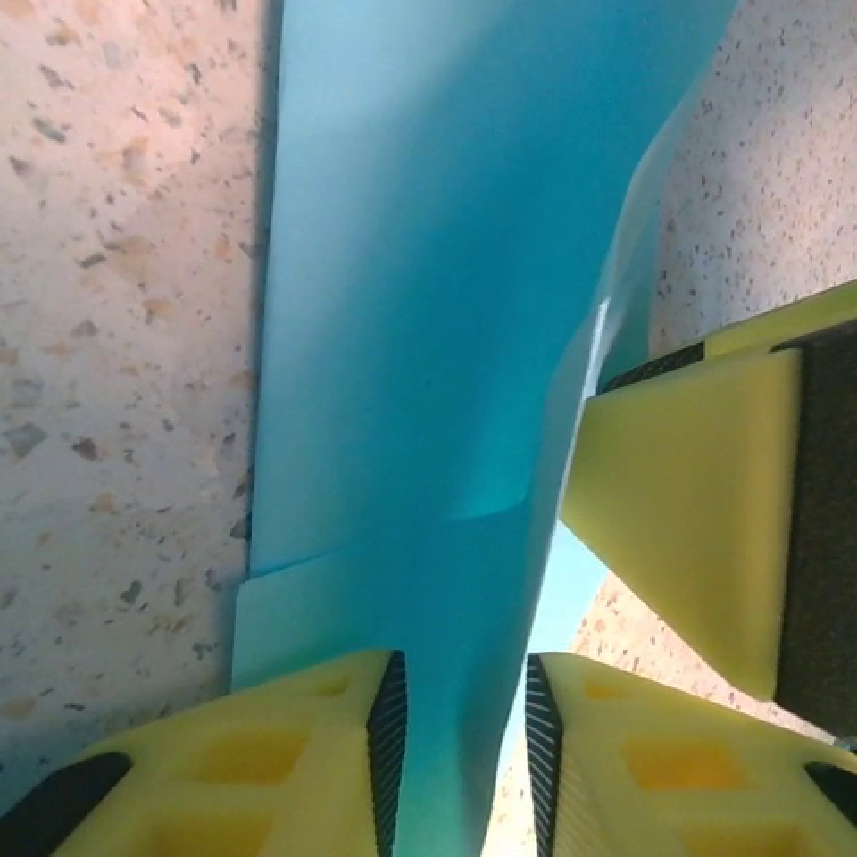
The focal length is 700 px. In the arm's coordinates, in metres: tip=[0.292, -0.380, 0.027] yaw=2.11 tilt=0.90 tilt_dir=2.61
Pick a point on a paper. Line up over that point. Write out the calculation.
Paper: at (422, 324)
Where the gripper would land: (405, 657)
Error right in the picture ~ 0.005 m
Error up in the picture ~ 0.049 m
Picture right, in the arm's axes = (cos(yaw), sin(yaw)) = (cos(2.11), sin(2.11)) = (-0.513, 0.858)
Picture up, in the arm's axes = (-sin(yaw), cos(yaw)) = (-0.858, -0.513)
Move = error right * picture right + error up * picture up = 0.005 * (-0.513, 0.858) + 0.049 * (-0.858, -0.513) = (-0.045, -0.021) m
Target = tip + move = (0.292, -0.380) + (-0.045, -0.021) = (0.247, -0.401) m
Length of the move = sqrt((-0.045)**2 + (-0.021)**2) = 0.050 m
Lined up before moving (within 0.02 m)? 0.050 >= 0.02, so no
